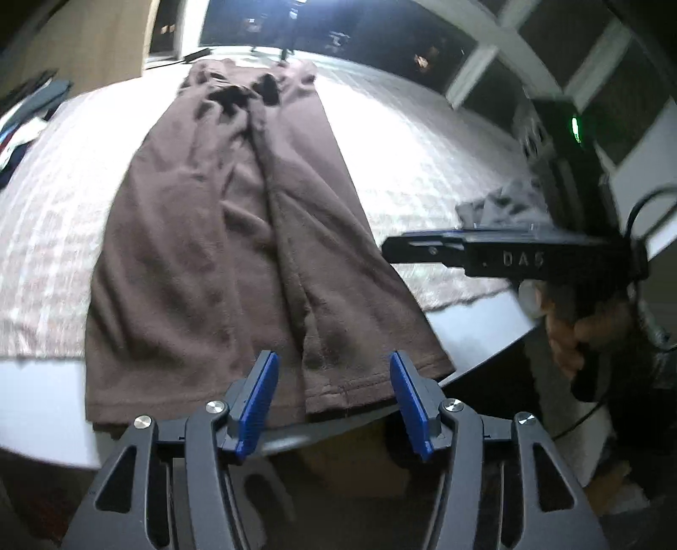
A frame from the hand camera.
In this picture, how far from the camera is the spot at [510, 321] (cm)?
21.0 cm
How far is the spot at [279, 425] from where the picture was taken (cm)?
12.7 cm
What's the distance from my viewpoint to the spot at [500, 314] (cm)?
20.9 cm
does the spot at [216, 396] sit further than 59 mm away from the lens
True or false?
True
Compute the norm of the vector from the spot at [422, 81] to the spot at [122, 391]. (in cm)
95.7 cm
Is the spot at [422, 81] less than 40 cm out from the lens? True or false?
False
